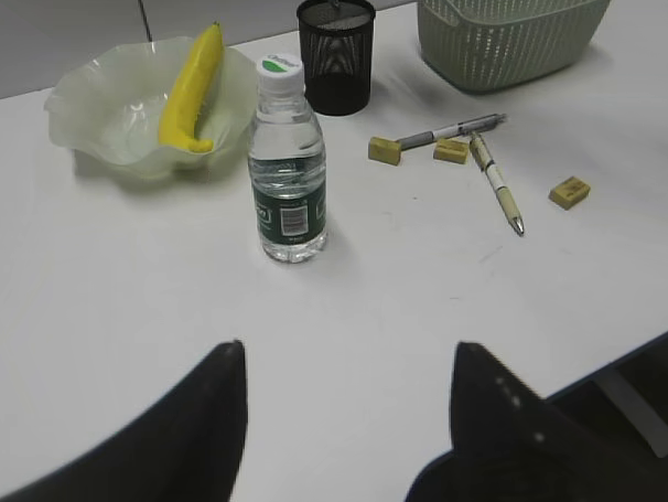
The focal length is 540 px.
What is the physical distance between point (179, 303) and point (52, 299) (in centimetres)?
10.1

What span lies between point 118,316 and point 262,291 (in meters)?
0.112

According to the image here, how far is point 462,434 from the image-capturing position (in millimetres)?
110

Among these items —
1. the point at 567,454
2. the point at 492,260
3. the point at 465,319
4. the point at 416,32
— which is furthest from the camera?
the point at 416,32

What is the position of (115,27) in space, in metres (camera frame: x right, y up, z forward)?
(-0.256, 0.262, 0.633)

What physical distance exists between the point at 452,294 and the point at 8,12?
0.546 m

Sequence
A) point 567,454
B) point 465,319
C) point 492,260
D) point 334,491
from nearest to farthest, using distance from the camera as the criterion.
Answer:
point 567,454 → point 334,491 → point 465,319 → point 492,260

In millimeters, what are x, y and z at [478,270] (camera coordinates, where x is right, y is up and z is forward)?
(120, -16, 450)

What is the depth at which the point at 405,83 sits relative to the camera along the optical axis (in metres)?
0.639

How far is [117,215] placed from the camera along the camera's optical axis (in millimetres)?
499

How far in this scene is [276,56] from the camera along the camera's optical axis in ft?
1.147

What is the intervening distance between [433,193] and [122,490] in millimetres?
468

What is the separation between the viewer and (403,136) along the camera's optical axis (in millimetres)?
571

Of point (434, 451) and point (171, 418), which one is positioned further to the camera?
point (434, 451)

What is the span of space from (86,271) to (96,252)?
0.073ft

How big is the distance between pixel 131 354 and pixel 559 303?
32.7 cm

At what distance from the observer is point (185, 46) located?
1.956 feet

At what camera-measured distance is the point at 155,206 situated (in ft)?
1.659

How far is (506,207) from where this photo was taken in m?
0.488

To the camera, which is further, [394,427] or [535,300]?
[535,300]

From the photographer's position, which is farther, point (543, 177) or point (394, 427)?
point (543, 177)

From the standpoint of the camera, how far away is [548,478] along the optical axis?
71 mm

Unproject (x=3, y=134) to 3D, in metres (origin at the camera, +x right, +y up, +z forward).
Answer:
(-0.354, 0.126, 0.584)
